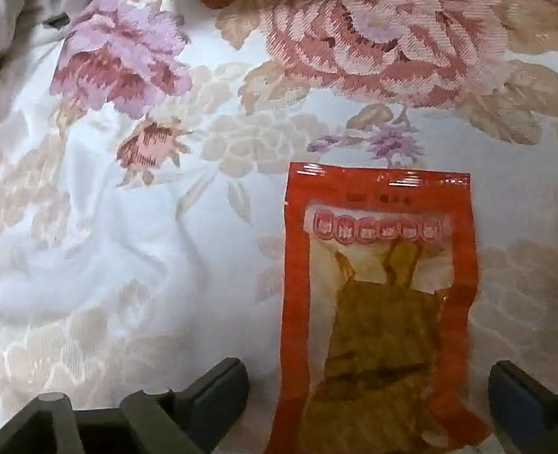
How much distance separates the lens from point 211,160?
0.247 m

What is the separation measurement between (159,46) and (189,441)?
0.269 meters

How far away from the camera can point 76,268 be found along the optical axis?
203 millimetres

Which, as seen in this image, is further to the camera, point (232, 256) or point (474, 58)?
point (474, 58)

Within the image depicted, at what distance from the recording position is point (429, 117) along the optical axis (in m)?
0.243

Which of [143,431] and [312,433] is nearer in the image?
[143,431]

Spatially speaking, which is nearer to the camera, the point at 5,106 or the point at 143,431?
the point at 143,431

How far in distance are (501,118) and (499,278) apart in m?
0.108

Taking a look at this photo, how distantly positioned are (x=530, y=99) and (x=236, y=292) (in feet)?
0.641

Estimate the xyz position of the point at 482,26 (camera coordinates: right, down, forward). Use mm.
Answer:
(121, -128, 262)

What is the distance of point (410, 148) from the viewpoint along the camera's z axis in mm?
229

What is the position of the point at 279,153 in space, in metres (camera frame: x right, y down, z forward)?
(0.000, -0.037, 0.241)

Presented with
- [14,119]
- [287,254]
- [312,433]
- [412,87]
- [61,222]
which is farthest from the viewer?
[14,119]

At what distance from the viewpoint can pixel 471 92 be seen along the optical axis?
0.251 m

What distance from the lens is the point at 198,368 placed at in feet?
0.516

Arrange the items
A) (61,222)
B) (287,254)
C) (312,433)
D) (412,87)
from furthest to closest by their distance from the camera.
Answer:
(412,87), (61,222), (287,254), (312,433)

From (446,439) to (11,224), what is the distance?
0.799ft

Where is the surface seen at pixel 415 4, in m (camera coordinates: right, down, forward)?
(0.077, -0.136, 0.260)

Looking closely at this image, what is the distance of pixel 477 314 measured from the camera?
161 millimetres

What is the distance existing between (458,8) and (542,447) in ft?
0.871

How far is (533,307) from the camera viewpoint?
159 mm

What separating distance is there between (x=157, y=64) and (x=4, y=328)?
190 mm

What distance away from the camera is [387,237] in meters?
0.188
